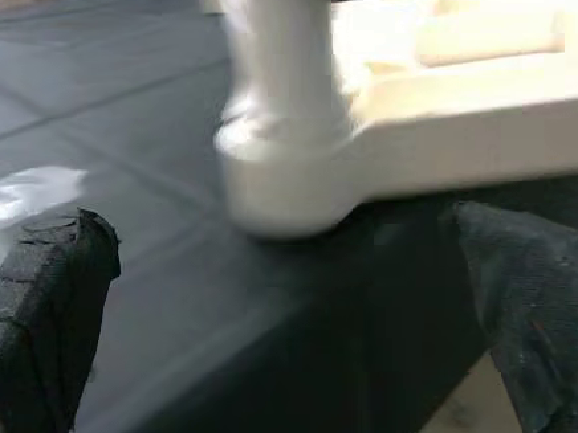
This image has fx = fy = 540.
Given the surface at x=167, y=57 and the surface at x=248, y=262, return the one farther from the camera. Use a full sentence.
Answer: Between the surface at x=167, y=57 and the surface at x=248, y=262, the greater distance from the camera belongs to the surface at x=167, y=57.
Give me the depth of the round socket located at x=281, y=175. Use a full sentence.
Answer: The range from the camera to the round socket located at x=281, y=175 is 22.0 centimeters.
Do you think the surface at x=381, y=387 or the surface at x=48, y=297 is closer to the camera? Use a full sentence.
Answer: Looking at the surface at x=381, y=387 and the surface at x=48, y=297, what sits nearer the lens is the surface at x=48, y=297.
